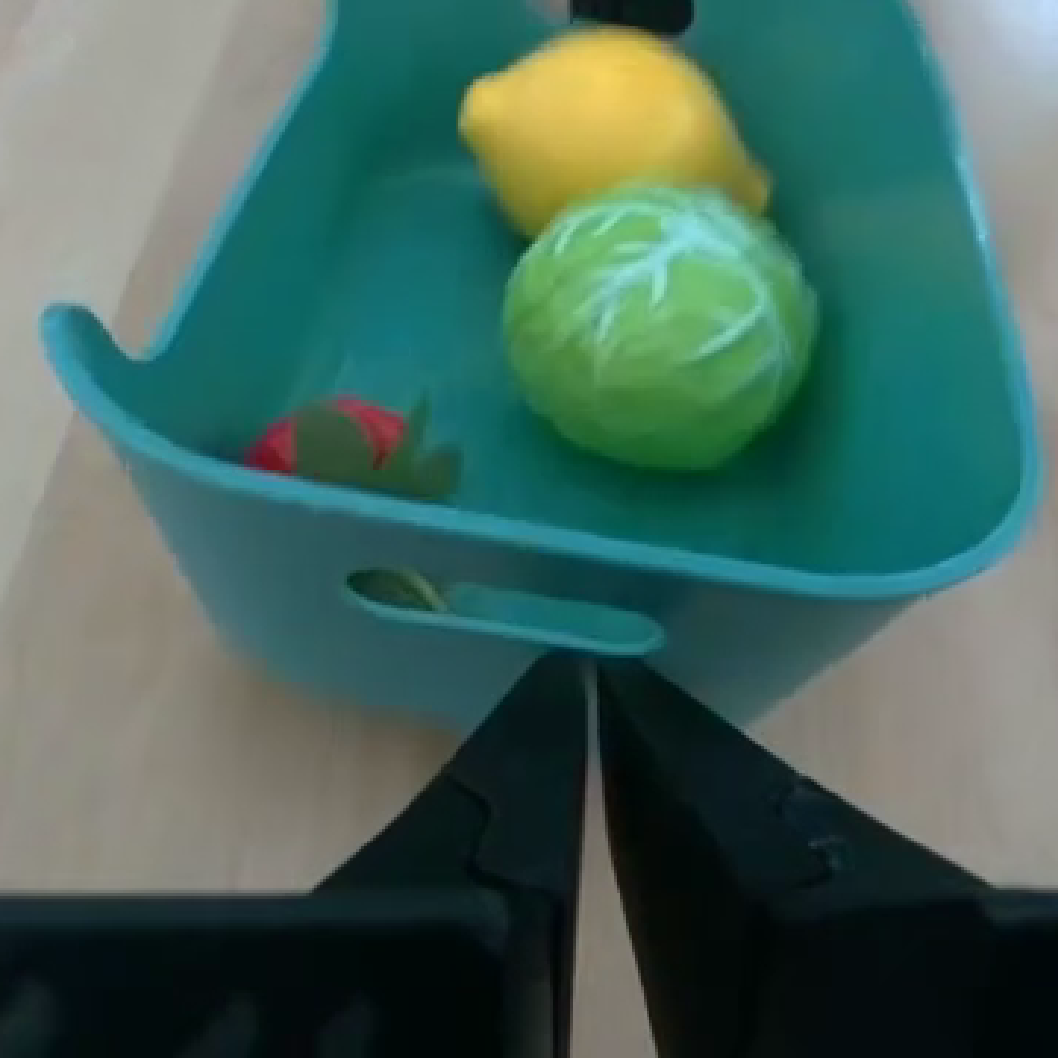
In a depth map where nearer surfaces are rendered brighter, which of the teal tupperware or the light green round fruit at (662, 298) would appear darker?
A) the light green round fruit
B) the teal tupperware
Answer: A
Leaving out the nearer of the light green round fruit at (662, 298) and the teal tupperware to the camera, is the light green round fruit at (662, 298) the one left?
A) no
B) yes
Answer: B
